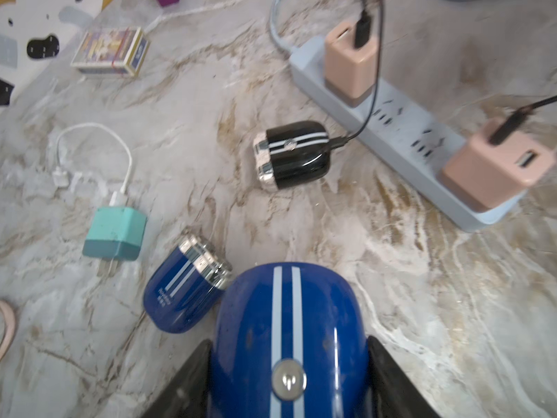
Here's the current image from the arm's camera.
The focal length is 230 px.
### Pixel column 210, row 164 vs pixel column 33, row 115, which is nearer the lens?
pixel column 210, row 164

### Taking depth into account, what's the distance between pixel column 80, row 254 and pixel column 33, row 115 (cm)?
around 22 centimeters

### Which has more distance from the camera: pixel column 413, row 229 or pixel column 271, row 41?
pixel column 271, row 41

